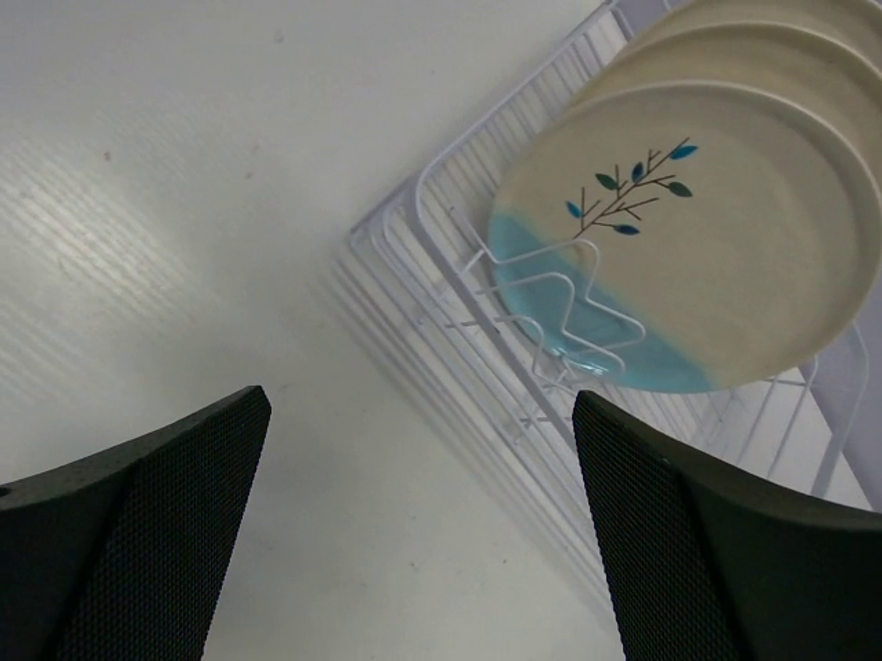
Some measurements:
Q1. What's the along-axis gap between the gripper tips and the rack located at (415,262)?
A1. 17.4 cm

Q2. Operator question: is the rack to the gripper's left in this view?
A2. yep

Q3. How far does the camera sit from the plate located at (726,207)?
A3. 27.8 cm

Q4. The plate located at (726,207) is to the right of the end effector, true?
A4. yep

